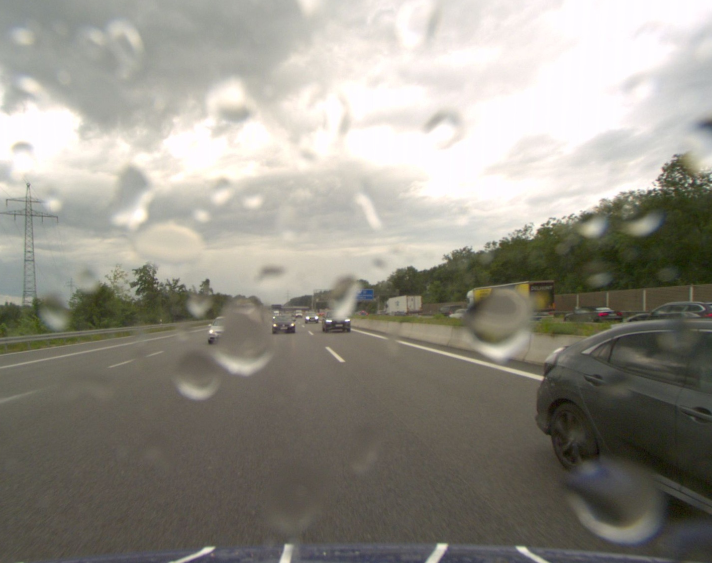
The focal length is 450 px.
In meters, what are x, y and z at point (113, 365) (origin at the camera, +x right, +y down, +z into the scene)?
(-8.38, 2.85, 14.25)

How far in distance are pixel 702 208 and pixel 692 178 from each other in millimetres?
2895

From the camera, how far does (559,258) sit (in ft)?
238

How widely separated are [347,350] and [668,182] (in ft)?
149

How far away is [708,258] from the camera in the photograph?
4806 centimetres

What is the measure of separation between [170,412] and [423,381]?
5774mm

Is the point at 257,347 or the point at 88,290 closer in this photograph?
the point at 257,347

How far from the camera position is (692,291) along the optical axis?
1697 inches

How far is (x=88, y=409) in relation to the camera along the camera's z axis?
7.49m

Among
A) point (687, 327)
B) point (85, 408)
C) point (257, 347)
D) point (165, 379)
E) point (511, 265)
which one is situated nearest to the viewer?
point (85, 408)

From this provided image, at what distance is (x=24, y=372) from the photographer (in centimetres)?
1278

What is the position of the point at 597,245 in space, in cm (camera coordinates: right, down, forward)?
(2988, -426, 6378)

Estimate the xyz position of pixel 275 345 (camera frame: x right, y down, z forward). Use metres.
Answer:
(-4.14, 3.19, 21.89)

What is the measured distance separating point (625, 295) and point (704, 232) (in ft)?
35.4

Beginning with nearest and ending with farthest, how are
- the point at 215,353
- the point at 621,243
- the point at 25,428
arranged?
the point at 25,428 → the point at 215,353 → the point at 621,243

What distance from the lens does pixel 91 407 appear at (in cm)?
761

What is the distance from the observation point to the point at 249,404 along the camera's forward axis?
7.95 m

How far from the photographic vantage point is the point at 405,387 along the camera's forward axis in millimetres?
9672

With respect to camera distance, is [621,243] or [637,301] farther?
[621,243]

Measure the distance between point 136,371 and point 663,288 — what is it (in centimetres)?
4753

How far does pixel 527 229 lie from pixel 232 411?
270 ft

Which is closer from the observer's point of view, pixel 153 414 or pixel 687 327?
pixel 153 414

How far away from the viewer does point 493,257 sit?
84.0 meters
